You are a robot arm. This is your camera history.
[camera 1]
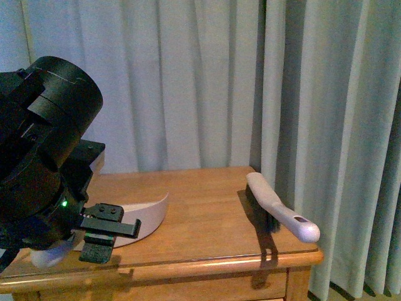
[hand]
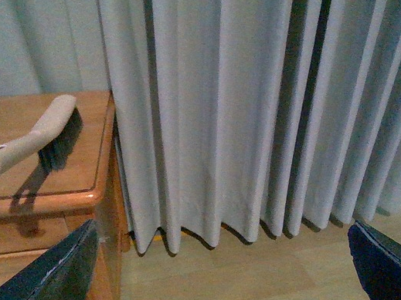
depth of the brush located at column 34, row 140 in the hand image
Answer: 38.0 centimeters.
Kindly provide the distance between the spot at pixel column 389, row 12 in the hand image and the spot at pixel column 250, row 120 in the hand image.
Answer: 41.4 centimeters.
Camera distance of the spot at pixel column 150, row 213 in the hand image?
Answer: 91.8 centimeters.
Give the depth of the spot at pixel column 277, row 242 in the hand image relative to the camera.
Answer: 102.4 centimeters.
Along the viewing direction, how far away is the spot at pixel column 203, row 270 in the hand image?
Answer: 91.3 centimeters.
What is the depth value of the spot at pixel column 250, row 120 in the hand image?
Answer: 82.4 centimeters.
